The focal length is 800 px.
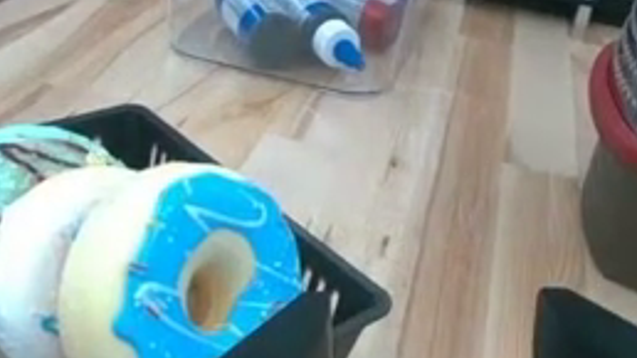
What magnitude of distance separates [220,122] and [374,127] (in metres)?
0.089

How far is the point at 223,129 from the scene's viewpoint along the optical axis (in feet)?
1.462

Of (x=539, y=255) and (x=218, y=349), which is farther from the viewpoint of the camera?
(x=539, y=255)

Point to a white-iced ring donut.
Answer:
[40, 295]

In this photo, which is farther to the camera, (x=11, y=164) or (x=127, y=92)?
(x=127, y=92)

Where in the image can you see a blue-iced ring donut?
(193, 285)

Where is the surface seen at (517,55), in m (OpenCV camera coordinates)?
(0.152, -0.094, 0.601)

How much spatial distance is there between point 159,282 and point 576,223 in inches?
10.05

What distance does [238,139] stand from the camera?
43.9 centimetres

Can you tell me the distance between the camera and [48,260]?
0.232 m

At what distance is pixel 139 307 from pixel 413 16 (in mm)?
331

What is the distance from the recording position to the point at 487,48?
603 millimetres

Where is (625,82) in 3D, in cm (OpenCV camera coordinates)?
(13.4, -4.2, 33.9)

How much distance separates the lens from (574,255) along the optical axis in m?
0.380

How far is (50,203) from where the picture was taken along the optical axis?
24.4 cm

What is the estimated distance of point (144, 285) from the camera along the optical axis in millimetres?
217

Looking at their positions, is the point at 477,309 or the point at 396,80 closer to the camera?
the point at 477,309

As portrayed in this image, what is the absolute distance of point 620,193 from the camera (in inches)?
13.49

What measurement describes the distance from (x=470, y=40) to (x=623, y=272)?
0.978 ft
